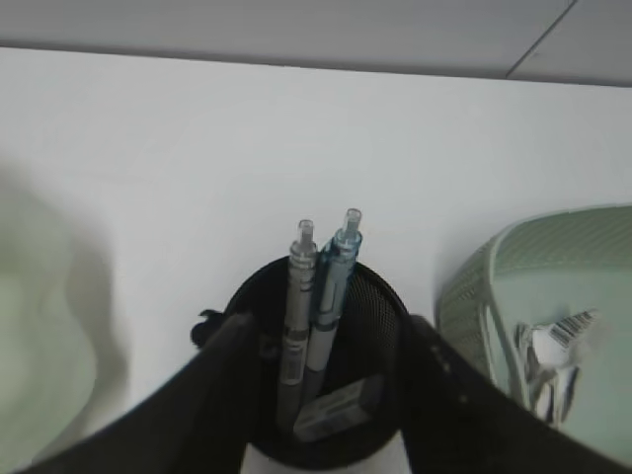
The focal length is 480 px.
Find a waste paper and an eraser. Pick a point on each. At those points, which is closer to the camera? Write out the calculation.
Waste paper: at (553, 341), depth: about 31.7 cm
Eraser: at (341, 408), depth: about 20.3 cm
Comparison: 20.3 < 31.7
Answer: eraser
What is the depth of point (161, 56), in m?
0.34
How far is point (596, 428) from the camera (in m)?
0.31
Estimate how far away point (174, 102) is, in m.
0.33
